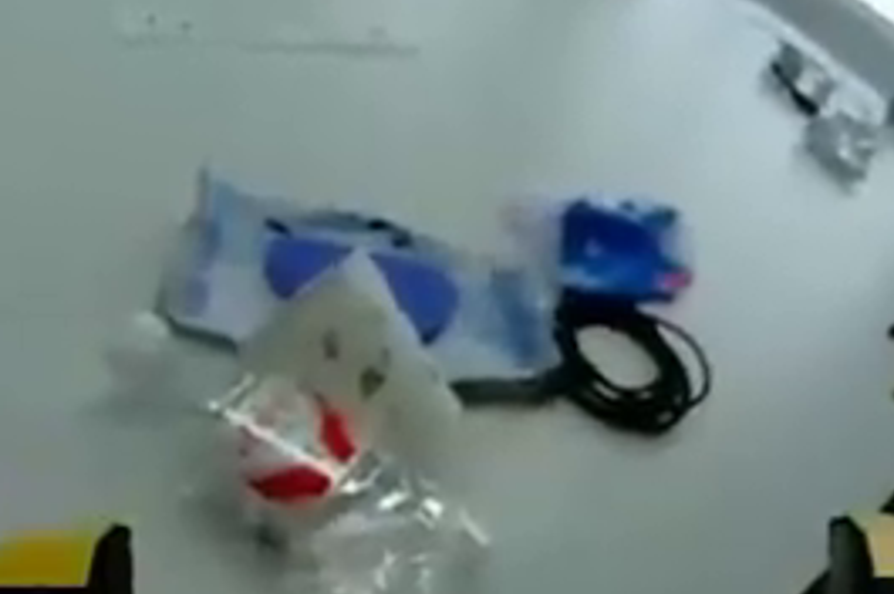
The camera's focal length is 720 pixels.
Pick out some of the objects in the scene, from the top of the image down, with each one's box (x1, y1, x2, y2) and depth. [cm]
1. clear plastic bag: [806, 101, 884, 186], 100.5 cm
2. blue wet wipes pack: [159, 172, 560, 395], 41.3 cm
3. black coiled cable: [553, 294, 712, 435], 44.5 cm

